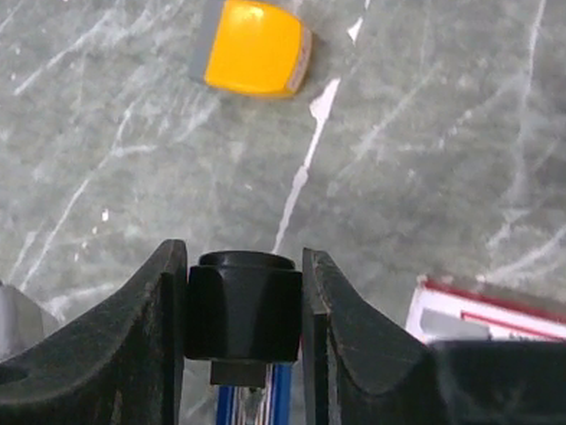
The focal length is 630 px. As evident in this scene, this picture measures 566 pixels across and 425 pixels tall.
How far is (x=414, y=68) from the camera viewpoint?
276 mm

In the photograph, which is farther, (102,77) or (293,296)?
(102,77)

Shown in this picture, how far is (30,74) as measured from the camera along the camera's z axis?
0.366 meters

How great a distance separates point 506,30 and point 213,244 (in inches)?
6.59

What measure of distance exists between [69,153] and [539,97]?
247 mm

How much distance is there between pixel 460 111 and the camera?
0.878 feet

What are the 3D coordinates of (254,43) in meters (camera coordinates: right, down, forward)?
(-0.013, -0.077, 0.283)

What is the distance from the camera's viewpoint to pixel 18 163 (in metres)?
0.368

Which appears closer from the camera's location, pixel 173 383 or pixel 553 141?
pixel 173 383

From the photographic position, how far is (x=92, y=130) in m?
0.346

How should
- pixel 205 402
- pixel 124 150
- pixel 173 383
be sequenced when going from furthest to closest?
pixel 124 150
pixel 205 402
pixel 173 383

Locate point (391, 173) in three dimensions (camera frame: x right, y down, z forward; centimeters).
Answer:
(4.8, -1.7, 27.9)

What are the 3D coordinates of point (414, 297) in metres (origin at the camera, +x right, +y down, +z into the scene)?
(0.054, 0.035, 0.263)

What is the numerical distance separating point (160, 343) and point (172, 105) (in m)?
0.228

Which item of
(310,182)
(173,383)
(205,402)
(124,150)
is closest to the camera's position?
(173,383)

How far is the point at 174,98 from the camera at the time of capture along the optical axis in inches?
12.80

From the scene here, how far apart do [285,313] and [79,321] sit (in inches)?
2.13

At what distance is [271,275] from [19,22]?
30.8 cm

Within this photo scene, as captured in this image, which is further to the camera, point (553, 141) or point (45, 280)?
point (45, 280)

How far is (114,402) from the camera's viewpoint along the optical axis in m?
0.084

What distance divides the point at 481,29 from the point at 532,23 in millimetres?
20

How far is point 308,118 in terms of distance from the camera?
29.5 centimetres

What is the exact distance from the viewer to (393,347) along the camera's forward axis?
0.279 ft
